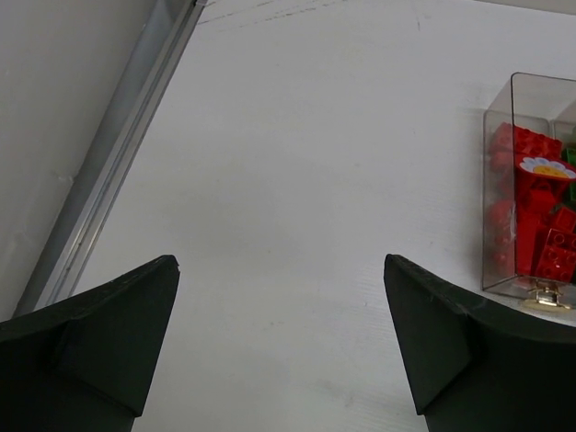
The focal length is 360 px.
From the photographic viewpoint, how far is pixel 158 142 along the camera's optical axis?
417mm

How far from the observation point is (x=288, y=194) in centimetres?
38.9

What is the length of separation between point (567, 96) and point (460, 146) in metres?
0.116

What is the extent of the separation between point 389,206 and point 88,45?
39.3 centimetres

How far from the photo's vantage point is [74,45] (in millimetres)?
403

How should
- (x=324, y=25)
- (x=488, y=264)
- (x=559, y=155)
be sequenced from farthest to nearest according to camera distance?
(x=324, y=25) → (x=559, y=155) → (x=488, y=264)

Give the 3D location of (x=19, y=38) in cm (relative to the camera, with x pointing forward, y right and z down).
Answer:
(33.4, -24.6, -16.3)

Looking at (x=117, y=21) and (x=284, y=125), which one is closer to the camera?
(x=284, y=125)

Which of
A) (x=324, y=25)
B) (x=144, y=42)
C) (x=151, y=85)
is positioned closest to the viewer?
(x=151, y=85)

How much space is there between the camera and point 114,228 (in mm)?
377

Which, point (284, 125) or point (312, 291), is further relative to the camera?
point (284, 125)

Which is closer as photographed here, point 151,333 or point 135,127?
point 151,333

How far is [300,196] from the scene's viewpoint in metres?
0.388

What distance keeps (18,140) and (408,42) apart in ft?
1.517

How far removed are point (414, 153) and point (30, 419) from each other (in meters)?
0.403

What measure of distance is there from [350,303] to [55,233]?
13.65 inches

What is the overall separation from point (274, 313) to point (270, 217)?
99 millimetres

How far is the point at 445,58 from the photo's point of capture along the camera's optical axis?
0.458 m

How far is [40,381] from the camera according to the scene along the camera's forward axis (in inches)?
2.73

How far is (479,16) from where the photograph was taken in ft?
1.591

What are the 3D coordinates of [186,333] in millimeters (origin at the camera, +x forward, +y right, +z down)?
(335, -95, 110)

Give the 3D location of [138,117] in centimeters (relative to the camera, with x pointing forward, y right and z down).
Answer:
(42.9, -17.7, -11.7)

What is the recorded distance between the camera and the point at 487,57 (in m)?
0.458
